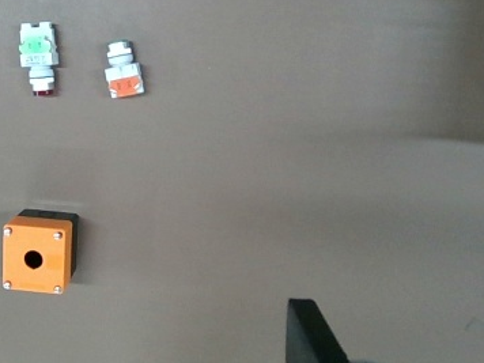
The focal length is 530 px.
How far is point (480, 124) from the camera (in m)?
0.60
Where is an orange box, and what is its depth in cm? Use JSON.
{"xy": [41, 238], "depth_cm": 58.9}
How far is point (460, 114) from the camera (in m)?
0.60
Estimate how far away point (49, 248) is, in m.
0.59
